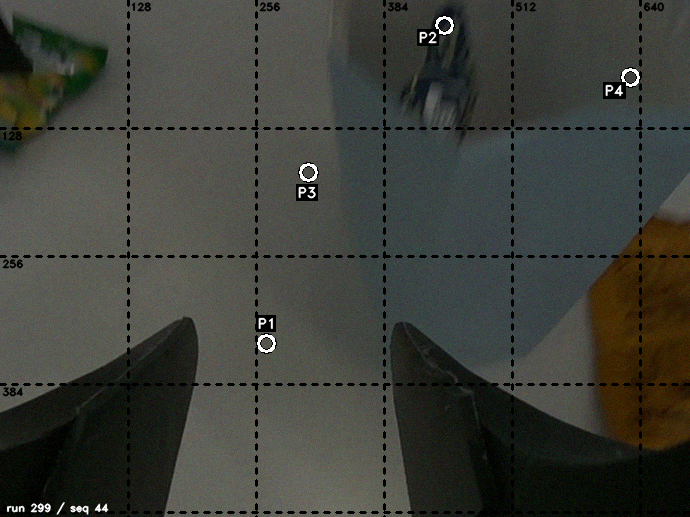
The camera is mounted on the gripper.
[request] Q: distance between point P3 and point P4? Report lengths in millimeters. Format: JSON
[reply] {"value_mm": 310}
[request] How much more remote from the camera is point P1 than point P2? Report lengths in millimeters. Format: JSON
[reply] {"value_mm": 115}
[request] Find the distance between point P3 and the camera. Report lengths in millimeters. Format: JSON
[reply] {"value_mm": 540}
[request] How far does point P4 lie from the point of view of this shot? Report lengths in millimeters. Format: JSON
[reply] {"value_mm": 289}
